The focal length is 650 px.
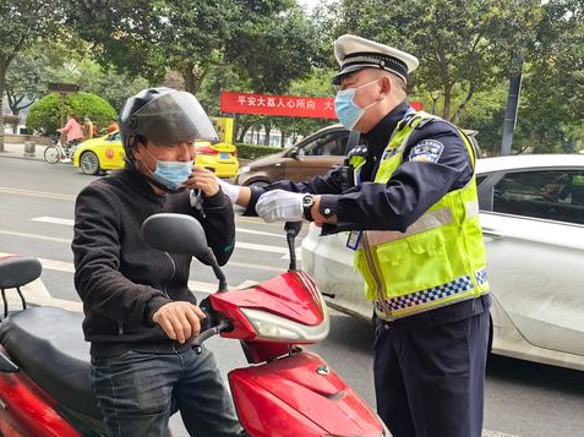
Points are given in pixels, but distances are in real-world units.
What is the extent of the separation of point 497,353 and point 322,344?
126 cm

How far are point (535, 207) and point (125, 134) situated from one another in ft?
10.2

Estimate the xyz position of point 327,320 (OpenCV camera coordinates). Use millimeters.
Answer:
(96, 274, 1759)

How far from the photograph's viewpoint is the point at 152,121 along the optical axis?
1.83 metres

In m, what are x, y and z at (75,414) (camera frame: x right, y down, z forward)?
(-0.70, 0.63, 2.10)

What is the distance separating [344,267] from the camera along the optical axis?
4512mm

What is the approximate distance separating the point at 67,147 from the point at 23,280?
18.4m

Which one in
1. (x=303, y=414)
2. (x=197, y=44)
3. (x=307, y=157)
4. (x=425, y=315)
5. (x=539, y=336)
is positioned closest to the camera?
(x=303, y=414)

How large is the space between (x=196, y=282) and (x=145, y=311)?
4.46 meters

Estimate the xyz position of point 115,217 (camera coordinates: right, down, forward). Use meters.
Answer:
(-0.50, 0.00, 1.84)

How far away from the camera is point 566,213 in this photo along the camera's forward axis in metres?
4.18

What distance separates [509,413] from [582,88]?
15.9 meters

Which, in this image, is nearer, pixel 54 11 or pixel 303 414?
pixel 303 414

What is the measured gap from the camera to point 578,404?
13.2ft

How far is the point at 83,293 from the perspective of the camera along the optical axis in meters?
1.76

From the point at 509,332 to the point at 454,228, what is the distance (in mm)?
2343

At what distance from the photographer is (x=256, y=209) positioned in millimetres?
2044

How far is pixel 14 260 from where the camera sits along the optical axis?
2356 millimetres

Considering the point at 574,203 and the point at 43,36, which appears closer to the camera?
the point at 574,203

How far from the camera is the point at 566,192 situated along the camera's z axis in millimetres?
4212

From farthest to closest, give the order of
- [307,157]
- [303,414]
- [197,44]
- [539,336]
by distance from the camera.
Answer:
[197,44] > [307,157] > [539,336] > [303,414]

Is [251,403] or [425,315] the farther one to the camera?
[425,315]

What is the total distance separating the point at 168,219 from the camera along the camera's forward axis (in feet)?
5.02
